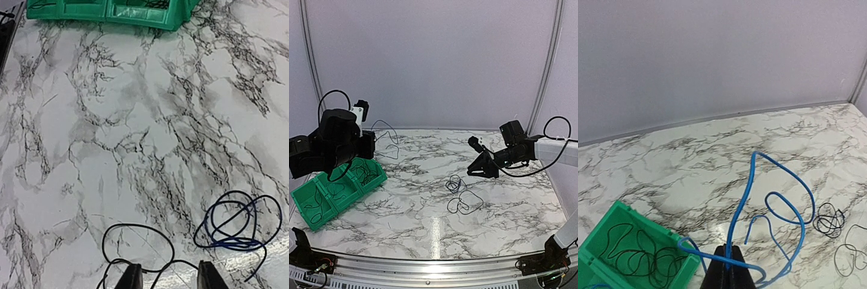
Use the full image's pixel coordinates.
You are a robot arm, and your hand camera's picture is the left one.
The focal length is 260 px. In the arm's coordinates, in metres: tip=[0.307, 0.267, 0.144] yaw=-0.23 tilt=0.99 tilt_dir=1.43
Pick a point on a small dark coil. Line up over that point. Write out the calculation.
Small dark coil: pixel (238, 224)
Going straight down, the gripper lands at: (191, 278)
Gap right in the image: about 0.044 m
Gap up in the image: about 0.047 m
Image right, in the arm's axes = (cos(yaw), sin(yaw)) = (cos(-0.23), sin(-0.23)) = (0.974, -0.228)
Image up, in the arm's axes = (-sin(yaw), cos(yaw)) = (0.228, 0.974)
Move = gap right * image right + gap up * image up = 0.044 * (0.974, -0.228) + 0.047 * (0.228, 0.974) = (0.054, 0.036) m
New position = tip + move = (0.307, 0.267) + (0.054, 0.036) = (0.361, 0.303) m
Distance to move = sqrt(0.054^2 + 0.036^2) = 0.065 m
Lined up before the move (within 0.02 m)? 0.065 >= 0.02, so no
